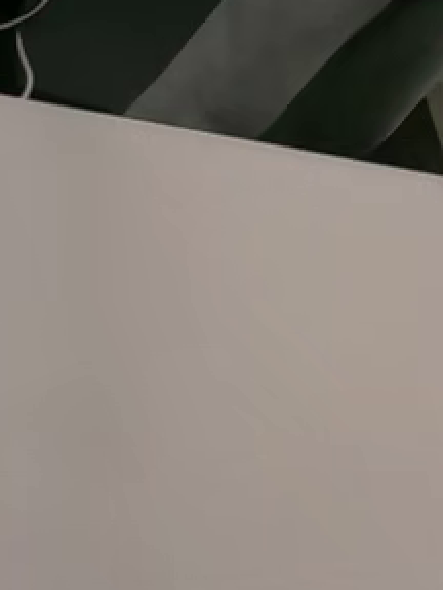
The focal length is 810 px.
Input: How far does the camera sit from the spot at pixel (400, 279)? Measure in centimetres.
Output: 55 cm.
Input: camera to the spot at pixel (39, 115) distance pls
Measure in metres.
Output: 0.48 m.
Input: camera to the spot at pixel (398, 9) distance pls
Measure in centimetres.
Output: 90 cm.
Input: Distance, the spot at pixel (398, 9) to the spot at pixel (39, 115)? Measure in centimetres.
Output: 56 cm.
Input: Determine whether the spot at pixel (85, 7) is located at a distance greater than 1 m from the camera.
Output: Yes.
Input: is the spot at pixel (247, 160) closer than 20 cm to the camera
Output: No.
